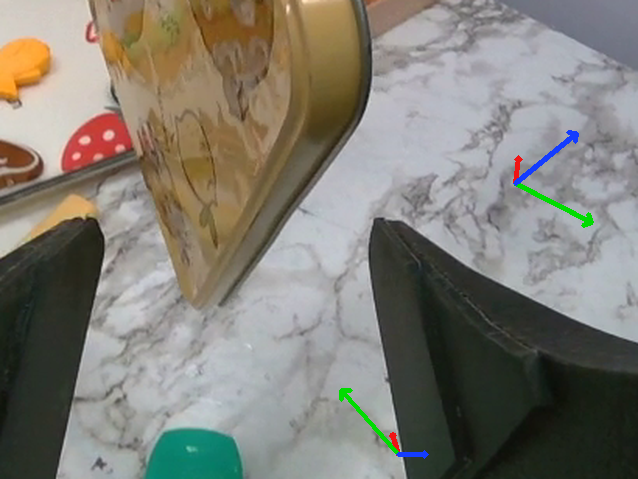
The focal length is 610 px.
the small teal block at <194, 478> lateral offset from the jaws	left by 2 cm
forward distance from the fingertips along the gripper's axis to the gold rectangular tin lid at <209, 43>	3 cm
